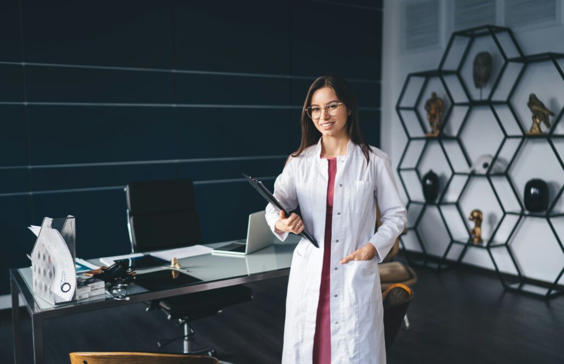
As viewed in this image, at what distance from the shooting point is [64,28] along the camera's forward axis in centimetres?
418

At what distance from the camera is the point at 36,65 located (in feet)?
13.5

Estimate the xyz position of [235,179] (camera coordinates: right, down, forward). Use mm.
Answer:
(-446, -21, 5121)

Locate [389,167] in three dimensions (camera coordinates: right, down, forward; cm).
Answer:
(37, -5, 184)

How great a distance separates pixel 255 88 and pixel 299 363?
3.71 metres

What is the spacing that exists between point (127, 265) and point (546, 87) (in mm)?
3713

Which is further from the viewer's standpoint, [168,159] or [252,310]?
[168,159]

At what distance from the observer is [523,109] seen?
459 centimetres

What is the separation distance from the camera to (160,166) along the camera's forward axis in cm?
471

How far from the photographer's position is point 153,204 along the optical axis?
3.20 m

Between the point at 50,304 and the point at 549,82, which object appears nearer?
the point at 50,304

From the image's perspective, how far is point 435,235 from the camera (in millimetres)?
5496

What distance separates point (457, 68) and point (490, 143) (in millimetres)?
832

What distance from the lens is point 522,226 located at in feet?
15.3

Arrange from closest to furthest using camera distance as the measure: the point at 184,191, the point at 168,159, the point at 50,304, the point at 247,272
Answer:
the point at 50,304
the point at 247,272
the point at 184,191
the point at 168,159

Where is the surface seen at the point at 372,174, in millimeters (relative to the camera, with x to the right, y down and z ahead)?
(310, -26, 1825)

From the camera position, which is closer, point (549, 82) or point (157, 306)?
point (157, 306)

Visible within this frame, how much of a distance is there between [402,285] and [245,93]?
3288mm

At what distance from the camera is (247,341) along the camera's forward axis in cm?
337

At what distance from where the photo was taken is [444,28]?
5305 mm

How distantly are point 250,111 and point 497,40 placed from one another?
2.31 meters

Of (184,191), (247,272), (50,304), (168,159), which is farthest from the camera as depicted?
(168,159)

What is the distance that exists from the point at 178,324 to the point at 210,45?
9.59 feet
